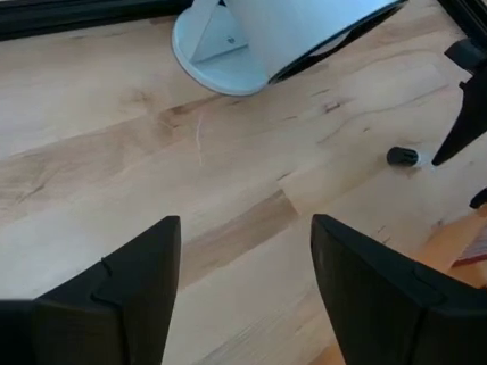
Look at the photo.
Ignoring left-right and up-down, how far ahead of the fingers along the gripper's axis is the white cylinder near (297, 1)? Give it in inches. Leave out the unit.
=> 6.0
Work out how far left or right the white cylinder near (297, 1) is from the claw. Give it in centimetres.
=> right 4.0
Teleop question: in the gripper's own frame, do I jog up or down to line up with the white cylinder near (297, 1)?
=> up
